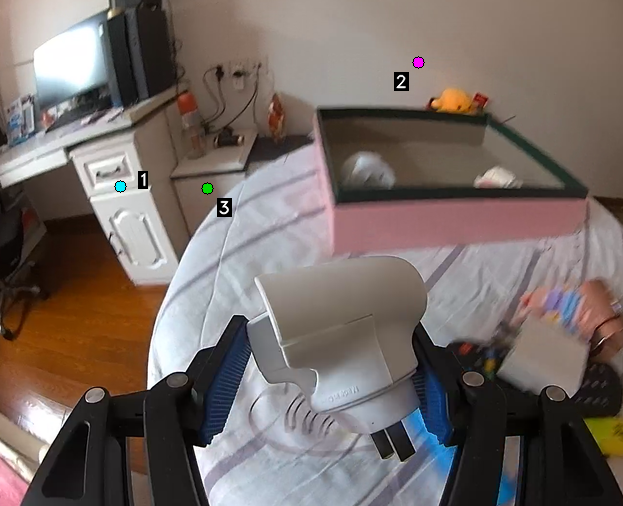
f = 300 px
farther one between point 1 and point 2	point 2
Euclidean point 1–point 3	0.329 metres
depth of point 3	1.037 metres
